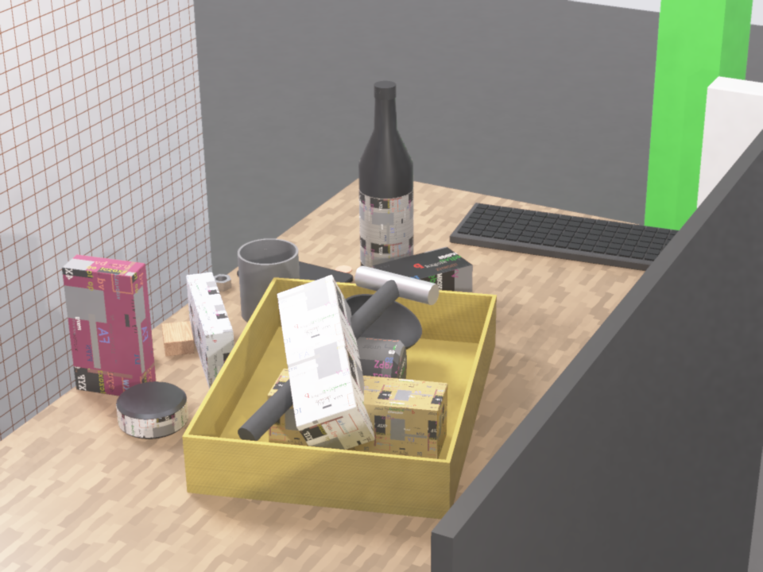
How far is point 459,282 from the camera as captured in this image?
6.789 ft

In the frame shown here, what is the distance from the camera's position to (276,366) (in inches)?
77.54

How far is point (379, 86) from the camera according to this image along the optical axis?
2041 millimetres

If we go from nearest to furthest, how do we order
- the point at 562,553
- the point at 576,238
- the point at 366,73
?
1. the point at 562,553
2. the point at 576,238
3. the point at 366,73

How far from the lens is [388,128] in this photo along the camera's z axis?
2.059 meters

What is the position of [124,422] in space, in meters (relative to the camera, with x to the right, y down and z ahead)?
(-0.308, 0.163, 1.822)

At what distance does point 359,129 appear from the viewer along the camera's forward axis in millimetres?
5158

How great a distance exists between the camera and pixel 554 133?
16.743ft

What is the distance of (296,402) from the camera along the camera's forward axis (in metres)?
1.718

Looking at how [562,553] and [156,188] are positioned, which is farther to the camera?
[156,188]

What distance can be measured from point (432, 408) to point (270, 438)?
0.199 m

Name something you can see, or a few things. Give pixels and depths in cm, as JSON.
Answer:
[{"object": "keyboard", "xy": [562, 236], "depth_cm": 228.0}, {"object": "block", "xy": [178, 338], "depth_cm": 200.3}]

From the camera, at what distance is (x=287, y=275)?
204.8 centimetres

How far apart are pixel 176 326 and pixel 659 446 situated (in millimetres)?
658

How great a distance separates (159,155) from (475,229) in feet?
2.002

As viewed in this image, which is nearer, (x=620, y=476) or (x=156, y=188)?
(x=620, y=476)

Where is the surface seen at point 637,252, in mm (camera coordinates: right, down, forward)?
(374, -49, 2228)

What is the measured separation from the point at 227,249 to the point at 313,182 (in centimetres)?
53.3
